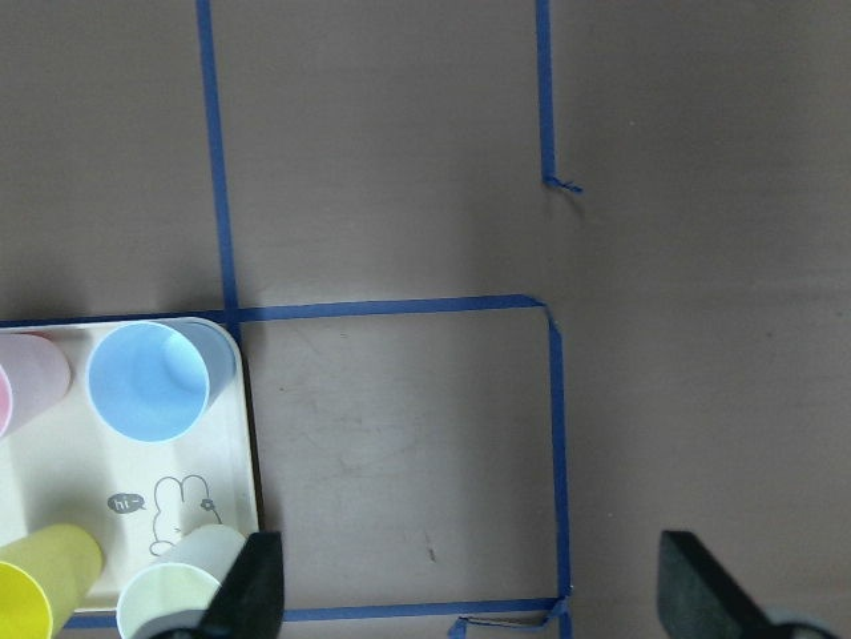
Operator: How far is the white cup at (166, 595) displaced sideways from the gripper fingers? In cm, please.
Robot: 20.6 left
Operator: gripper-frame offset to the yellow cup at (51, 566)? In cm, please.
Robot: 26.9 left, 13.5 down and 23.8 forward
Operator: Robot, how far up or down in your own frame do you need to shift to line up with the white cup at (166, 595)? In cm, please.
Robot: 17.5 down
